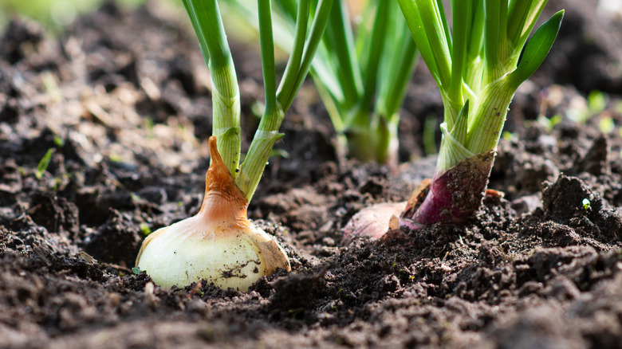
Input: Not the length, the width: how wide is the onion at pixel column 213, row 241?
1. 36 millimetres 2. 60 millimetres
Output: 2
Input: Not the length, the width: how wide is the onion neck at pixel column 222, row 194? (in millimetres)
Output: 15 millimetres
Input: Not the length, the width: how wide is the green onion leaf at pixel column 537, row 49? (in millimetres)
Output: 8 millimetres
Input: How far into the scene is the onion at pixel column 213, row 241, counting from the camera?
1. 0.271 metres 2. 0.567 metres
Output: 1
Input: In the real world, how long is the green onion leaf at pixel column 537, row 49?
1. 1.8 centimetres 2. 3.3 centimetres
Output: 2
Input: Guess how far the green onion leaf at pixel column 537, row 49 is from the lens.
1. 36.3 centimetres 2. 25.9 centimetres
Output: 2
